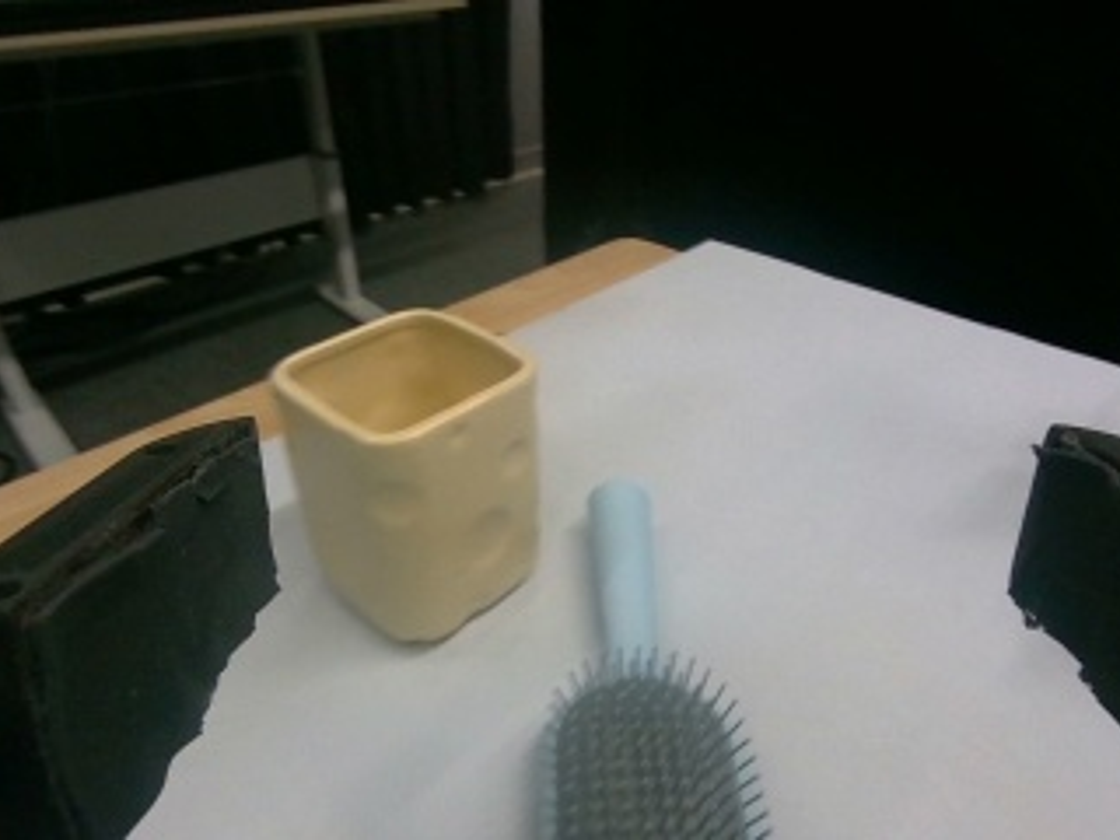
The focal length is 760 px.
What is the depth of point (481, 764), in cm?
28.0
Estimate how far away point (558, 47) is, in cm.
131.5
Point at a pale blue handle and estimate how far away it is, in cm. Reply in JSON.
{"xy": [624, 554], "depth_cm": 33.7}
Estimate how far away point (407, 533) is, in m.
0.280
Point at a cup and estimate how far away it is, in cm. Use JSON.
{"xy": [411, 470], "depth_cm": 26.6}
